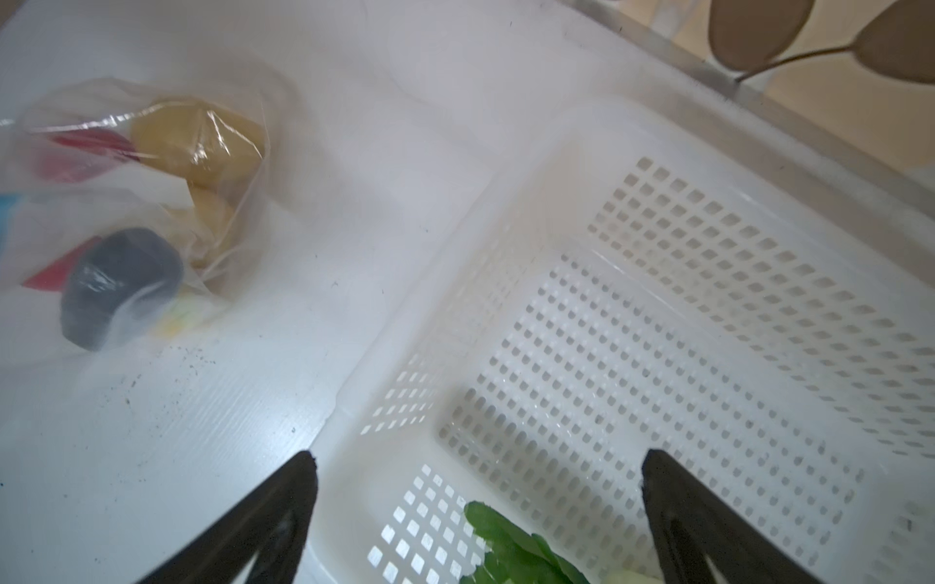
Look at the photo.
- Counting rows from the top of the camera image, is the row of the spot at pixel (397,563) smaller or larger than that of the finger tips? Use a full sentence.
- The row number is larger for the spot at pixel (397,563).
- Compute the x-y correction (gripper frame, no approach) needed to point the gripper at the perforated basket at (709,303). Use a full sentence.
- It's 16.4 cm right and 2.8 cm down in the gripper's frame.
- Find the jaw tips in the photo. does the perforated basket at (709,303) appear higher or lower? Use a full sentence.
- The perforated basket at (709,303) is higher in the photo.
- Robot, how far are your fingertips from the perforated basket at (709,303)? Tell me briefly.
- I'd put it at 21.6 cm.
